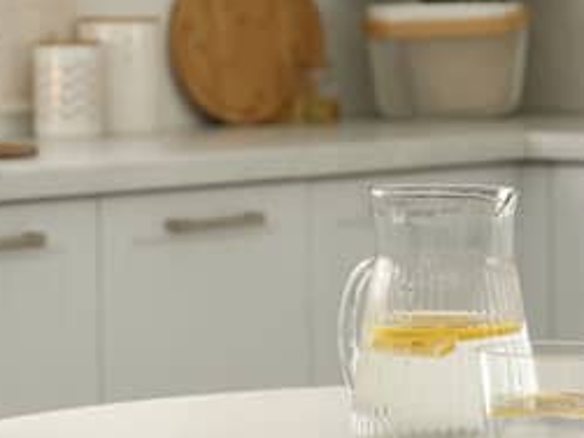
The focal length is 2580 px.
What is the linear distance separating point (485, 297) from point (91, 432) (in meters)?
0.33

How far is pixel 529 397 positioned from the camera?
164 centimetres

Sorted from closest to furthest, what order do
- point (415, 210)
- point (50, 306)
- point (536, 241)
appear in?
point (415, 210) < point (50, 306) < point (536, 241)

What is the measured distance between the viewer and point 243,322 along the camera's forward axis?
384cm

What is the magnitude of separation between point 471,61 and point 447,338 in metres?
3.09

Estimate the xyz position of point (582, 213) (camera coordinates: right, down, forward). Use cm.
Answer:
(46, -1, 418)

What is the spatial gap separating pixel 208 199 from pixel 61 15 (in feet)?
2.50

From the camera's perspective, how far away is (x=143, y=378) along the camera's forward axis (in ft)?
12.1

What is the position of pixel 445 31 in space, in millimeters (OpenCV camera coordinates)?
(276, -338, 4704)

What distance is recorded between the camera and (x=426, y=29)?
472 cm

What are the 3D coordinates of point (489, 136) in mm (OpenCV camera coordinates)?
(317, -133, 4194)

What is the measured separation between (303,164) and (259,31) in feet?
2.93

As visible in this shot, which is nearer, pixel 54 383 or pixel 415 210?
pixel 415 210

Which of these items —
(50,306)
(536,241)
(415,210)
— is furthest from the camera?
(536,241)

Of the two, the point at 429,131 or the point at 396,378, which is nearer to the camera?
the point at 396,378

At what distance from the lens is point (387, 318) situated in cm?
169

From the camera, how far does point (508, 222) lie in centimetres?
171

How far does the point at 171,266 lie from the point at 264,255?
20 centimetres

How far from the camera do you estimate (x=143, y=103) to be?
4.44 metres

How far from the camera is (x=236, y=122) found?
15.3ft

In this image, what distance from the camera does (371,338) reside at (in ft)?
5.57

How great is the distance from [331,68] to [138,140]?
85cm

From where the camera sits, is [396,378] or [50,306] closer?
[396,378]
